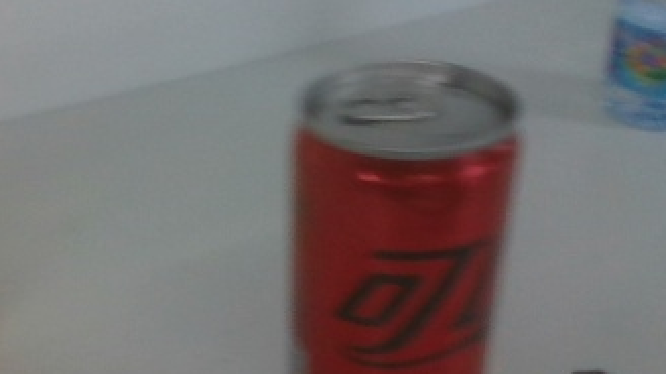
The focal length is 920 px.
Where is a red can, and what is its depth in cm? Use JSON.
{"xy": [407, 141], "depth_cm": 21.2}
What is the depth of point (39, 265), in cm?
44.6
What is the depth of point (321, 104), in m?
0.23
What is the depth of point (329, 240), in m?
0.23
